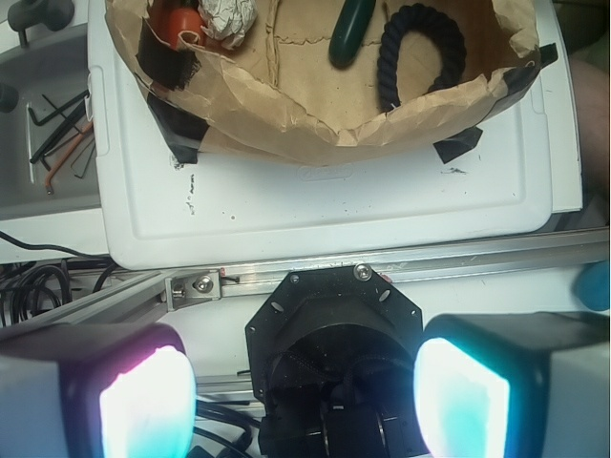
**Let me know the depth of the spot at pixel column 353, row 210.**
11.0 in

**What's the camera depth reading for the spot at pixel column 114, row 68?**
10.7 in

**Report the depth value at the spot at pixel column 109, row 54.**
10.7 in

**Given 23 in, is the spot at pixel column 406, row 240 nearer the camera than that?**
Yes

